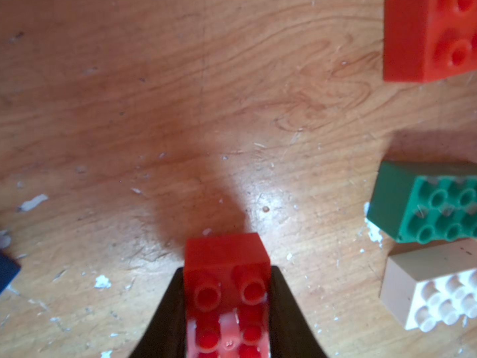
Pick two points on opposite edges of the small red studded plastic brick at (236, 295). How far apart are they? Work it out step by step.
Physical size ≈ 3.0 cm
Endpoints: (185, 295), (267, 295)
Apparent size = 267 - 185 = 82 px
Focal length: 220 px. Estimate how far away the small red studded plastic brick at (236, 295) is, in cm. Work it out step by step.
Depth = focal length × physical size / apparent size = 220 × 3.0 / 82 = 8.0 cm
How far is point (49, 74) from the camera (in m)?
0.073
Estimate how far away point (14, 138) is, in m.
0.076
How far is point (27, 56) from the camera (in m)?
0.071
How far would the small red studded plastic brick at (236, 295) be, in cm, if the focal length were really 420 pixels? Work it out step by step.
Depth = focal length × physical size / apparent size = 420 × 3.0 / 82 = 15.4 cm
